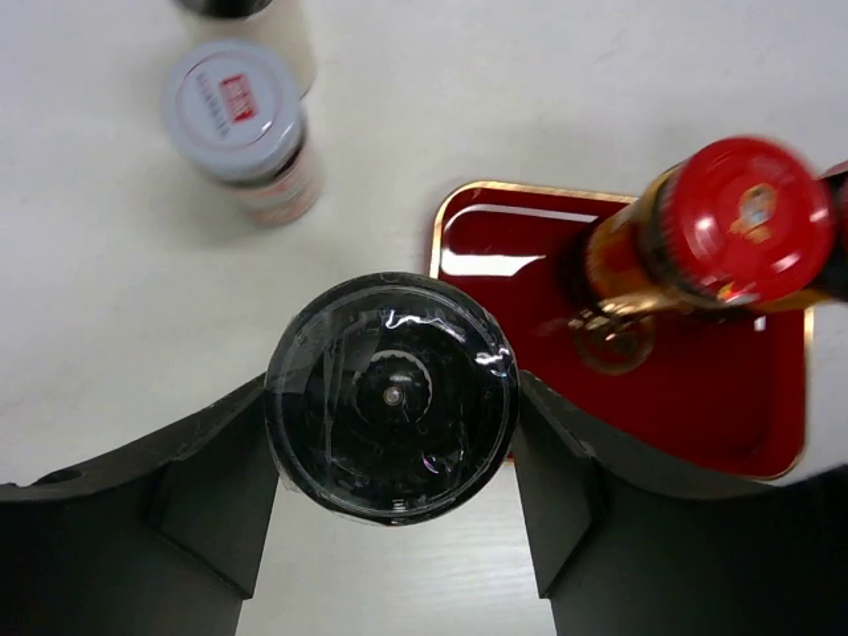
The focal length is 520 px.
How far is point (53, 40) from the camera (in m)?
0.32
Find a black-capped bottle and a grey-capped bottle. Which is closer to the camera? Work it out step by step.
Black-capped bottle: pixel (390, 414), depth ≈ 12.4 cm
Grey-capped bottle: pixel (236, 111), depth ≈ 22.9 cm
Compare the depths: 12.4 < 22.9
Closer: black-capped bottle
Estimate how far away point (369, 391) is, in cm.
12.3
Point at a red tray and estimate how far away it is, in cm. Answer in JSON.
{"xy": [742, 398], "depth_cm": 32.9}
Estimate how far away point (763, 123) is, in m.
0.35
